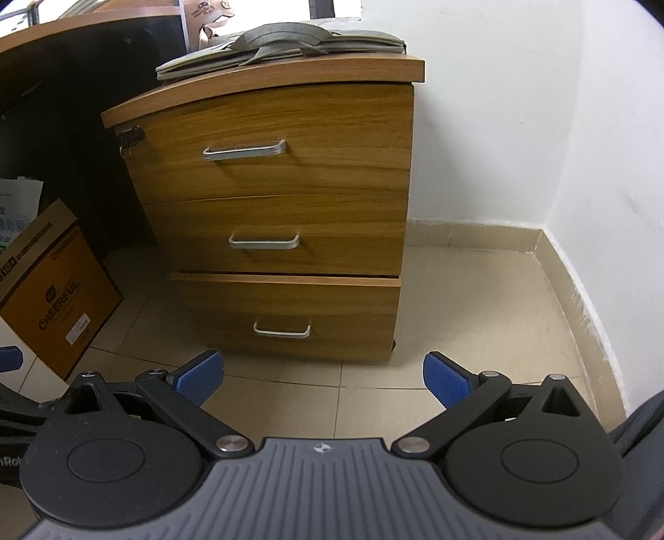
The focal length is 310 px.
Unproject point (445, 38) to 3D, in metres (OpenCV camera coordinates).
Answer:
(0.284, -0.550, 0.512)

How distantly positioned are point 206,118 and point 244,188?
104mm

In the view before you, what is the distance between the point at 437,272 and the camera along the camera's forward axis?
82.9 centimetres

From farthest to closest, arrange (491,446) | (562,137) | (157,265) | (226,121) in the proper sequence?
(157,265) → (562,137) → (226,121) → (491,446)

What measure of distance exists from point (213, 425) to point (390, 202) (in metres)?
0.346

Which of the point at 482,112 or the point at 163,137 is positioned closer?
the point at 163,137

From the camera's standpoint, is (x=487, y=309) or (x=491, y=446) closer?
(x=491, y=446)

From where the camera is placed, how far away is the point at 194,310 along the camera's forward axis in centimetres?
54.4

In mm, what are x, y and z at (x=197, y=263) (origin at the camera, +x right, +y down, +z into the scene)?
(-206, -22, 480)

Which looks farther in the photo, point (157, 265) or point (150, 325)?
point (157, 265)

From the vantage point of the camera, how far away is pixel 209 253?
461mm

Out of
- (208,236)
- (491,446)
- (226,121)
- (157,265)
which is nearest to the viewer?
(491,446)

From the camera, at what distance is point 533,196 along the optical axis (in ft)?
2.443

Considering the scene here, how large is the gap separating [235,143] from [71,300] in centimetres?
70.8

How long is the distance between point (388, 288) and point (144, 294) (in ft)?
2.559

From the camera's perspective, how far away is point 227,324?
21.95 inches

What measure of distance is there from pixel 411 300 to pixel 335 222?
1.446 feet

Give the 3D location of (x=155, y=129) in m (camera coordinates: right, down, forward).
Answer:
(-0.214, -0.189, 0.321)

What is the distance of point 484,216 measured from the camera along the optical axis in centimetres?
82.8

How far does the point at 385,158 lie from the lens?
1.070 ft

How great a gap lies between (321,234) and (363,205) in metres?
0.072

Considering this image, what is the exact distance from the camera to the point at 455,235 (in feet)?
2.872

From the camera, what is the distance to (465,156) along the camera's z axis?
716 millimetres
